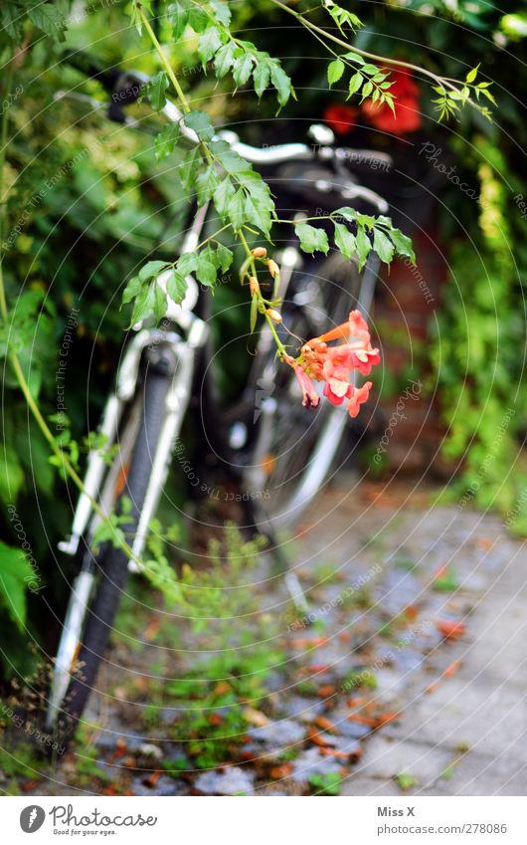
Input: Quick one: is the bicycle tire at column 114, row 558 under 0.023 m wide? Return a boolean.
Output: False
Input: depth from camera for the bicycle
(in meters)
Output: 2.29 m.
Input: How much length does the bicycle tire at column 114, row 558 have? (in meters)
Output: 0.61 m.
Input: Between the wet stone at column 226, row 782 and the bicycle handlebar, which object is physically bigger?
Output: The bicycle handlebar.
